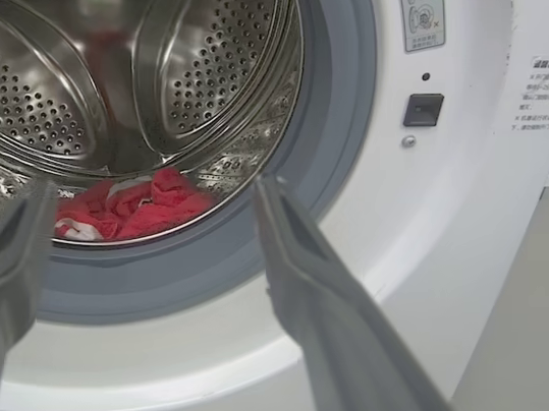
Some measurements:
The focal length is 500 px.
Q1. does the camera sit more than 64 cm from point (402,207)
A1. No

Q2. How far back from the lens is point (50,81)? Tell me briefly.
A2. Relative to the camera, point (50,81) sits at a depth of 62.9 cm.

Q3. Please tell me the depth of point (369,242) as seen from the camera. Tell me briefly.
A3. The range from the camera to point (369,242) is 40.1 cm.

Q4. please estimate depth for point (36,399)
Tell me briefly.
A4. Point (36,399) sits 38.4 cm from the camera.

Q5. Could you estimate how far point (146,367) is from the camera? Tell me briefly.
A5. In camera coordinates, point (146,367) has a depth of 41.1 cm.

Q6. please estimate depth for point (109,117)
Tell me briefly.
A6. From where the picture was taken, point (109,117) is about 68.0 cm away.

